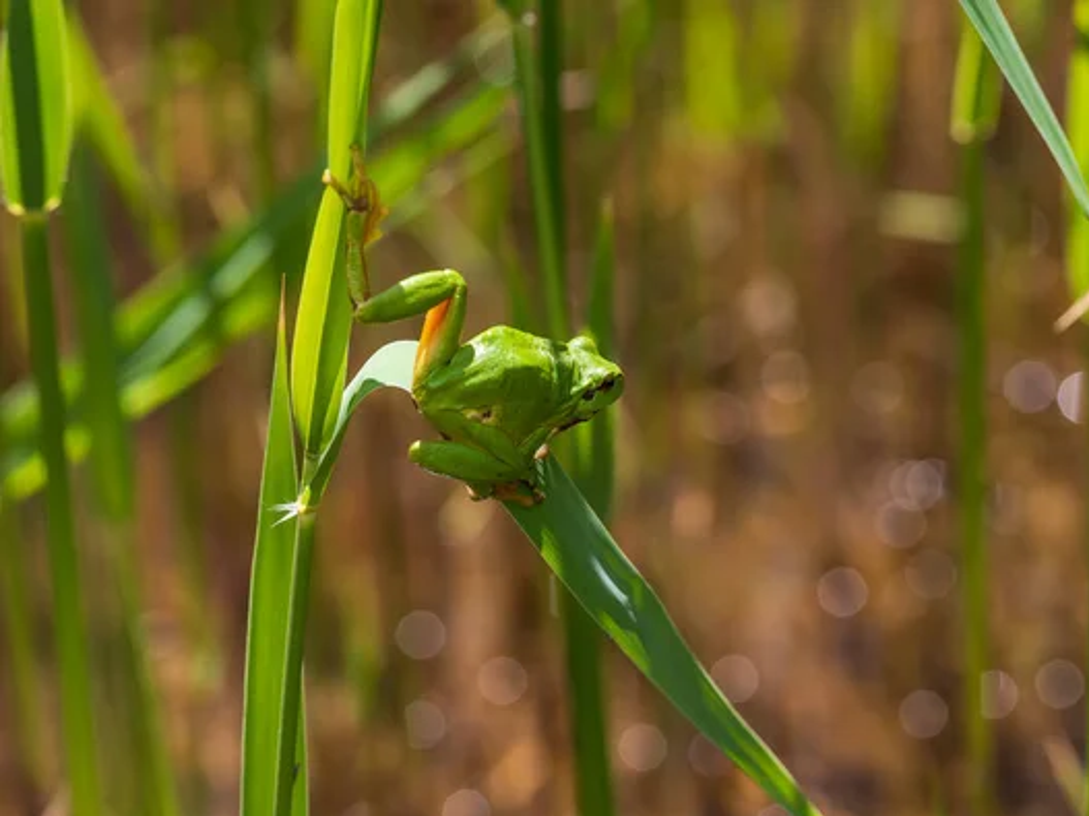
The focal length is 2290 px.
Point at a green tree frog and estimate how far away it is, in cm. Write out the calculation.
Location: (480, 370)
Edges: (323, 176), (546, 453)
Size in the image = sqrt((546 - 323)^2 + (453 - 176)^2) = 356 px
Physical size: about 5.5 cm
Distance = focal length * physical size / size in the image = 2290 * 5.5 / 356 = 35.4 cm
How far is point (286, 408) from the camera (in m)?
0.328
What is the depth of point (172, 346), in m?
0.445
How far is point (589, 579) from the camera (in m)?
0.320
